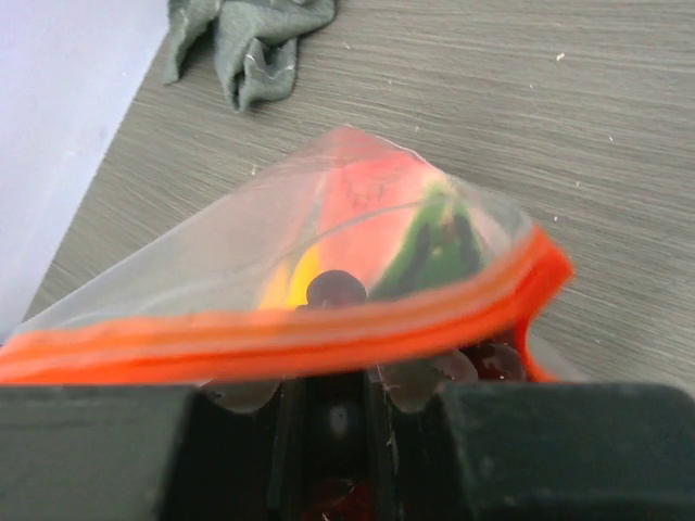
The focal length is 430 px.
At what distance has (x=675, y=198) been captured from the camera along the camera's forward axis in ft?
0.83

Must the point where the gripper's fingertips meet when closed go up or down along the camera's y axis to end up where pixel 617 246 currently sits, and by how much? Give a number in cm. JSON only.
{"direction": "up", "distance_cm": 2.9}

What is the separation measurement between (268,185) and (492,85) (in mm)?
202

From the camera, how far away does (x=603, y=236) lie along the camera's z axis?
0.875 feet

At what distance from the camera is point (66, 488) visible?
0.03 m

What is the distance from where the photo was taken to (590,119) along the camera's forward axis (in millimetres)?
287

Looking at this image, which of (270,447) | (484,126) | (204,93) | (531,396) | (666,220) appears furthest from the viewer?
(204,93)

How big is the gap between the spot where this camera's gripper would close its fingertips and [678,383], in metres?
0.21

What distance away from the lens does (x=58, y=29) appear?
48.0 centimetres

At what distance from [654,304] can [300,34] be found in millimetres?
374

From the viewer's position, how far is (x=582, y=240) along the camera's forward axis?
0.890 ft

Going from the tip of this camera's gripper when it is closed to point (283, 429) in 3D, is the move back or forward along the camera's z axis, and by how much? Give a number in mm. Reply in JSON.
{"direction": "back", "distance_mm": 71}

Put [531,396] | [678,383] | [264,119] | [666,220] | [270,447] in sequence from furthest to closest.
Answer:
[264,119], [666,220], [678,383], [270,447], [531,396]

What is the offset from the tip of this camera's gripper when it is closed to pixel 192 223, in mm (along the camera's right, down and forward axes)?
(-143, -59, 266)

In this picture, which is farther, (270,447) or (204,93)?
(204,93)

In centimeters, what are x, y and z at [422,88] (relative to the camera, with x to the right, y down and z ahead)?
(6.7, -14.6, 35.0)

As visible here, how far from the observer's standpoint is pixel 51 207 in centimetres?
54.0

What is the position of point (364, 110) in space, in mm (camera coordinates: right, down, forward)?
(20, -136, 372)

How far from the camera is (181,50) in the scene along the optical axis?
45.7cm

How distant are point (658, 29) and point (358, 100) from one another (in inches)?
8.57

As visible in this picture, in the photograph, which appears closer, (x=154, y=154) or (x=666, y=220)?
(x=666, y=220)

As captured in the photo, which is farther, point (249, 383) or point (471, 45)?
point (471, 45)

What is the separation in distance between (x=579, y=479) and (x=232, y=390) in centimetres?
6.0

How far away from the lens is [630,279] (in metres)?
0.26

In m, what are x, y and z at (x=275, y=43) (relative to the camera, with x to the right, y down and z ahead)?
(-0.064, -0.213, 0.408)

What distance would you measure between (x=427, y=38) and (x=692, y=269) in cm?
26.2

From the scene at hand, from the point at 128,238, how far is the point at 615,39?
1.572ft
